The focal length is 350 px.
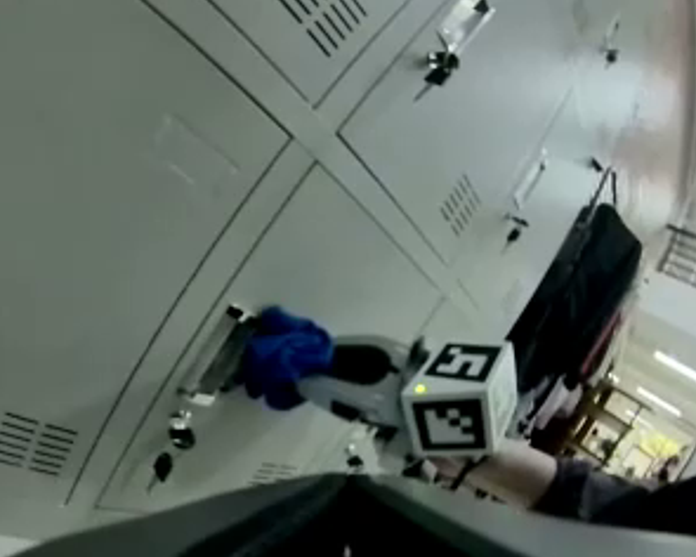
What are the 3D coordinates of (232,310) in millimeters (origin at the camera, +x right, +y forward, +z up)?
(-104, 310, -28)

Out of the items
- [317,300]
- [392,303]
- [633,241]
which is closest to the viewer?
[317,300]

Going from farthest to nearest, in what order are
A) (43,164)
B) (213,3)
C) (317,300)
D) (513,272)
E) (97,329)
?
(513,272) → (317,300) → (97,329) → (213,3) → (43,164)

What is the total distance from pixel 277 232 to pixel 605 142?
0.827 meters

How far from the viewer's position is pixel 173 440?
29.5cm

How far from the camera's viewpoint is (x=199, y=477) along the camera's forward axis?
1.152 feet

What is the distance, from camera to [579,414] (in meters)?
2.117

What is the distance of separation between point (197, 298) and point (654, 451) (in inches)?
186.15

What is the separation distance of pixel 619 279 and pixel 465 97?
53.27 inches

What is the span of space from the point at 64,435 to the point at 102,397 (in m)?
0.054

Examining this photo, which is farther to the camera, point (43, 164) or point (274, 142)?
point (274, 142)

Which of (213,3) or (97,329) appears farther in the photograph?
(97,329)

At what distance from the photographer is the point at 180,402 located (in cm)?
30.7

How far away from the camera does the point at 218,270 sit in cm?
28.9

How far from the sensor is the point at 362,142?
33.1 cm

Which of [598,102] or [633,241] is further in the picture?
[633,241]

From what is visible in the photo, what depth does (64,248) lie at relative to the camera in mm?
212

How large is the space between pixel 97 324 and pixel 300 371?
17.6 cm

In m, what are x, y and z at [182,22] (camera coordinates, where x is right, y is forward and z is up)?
(-0.112, 0.209, 0.181)

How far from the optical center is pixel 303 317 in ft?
1.108

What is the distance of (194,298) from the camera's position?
0.285 metres

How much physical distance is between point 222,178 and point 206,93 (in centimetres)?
6.5

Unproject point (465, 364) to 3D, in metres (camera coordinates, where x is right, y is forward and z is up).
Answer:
(0.092, 0.263, -0.066)
